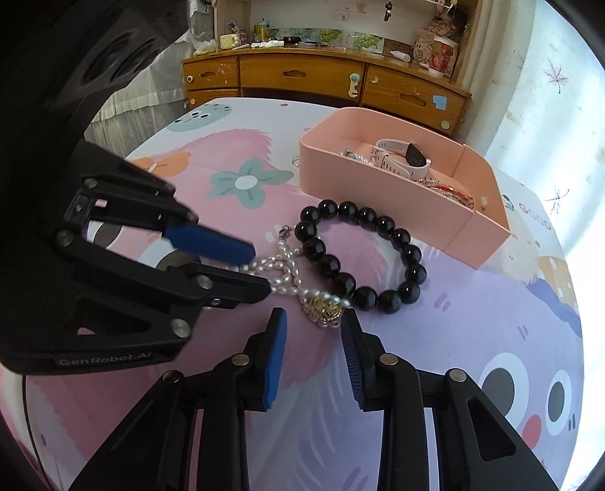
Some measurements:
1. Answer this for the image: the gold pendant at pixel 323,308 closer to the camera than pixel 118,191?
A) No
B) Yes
A)
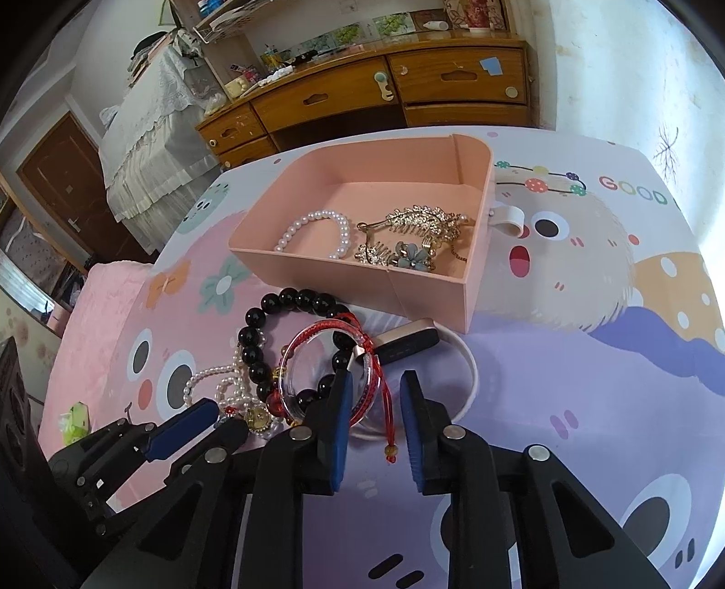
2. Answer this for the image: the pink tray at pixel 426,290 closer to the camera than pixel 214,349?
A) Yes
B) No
A)
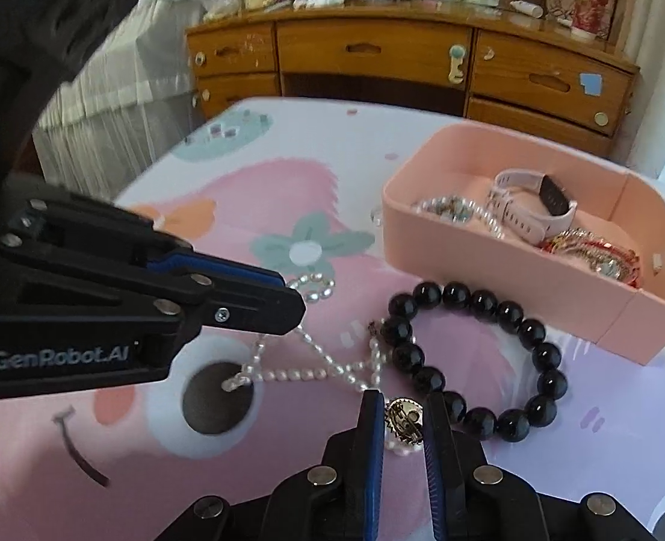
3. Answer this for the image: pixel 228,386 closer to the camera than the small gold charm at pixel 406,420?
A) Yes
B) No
B)
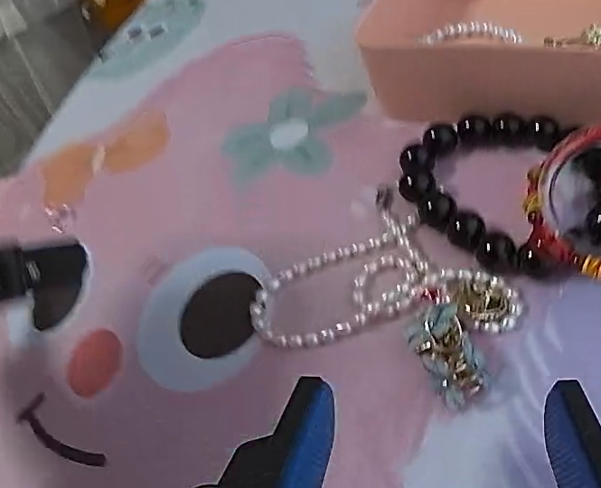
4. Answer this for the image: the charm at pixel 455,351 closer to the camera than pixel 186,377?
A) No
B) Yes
B)
